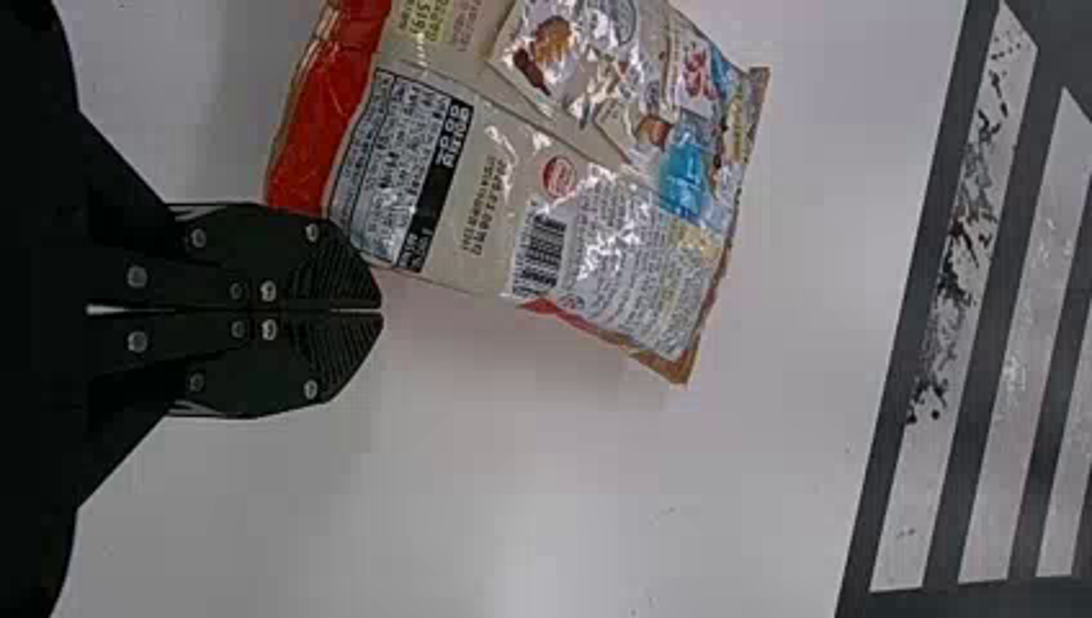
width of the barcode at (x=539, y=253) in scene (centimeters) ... 1.6
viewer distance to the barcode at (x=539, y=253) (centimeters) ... 21.0
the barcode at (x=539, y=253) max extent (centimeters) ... 3.1
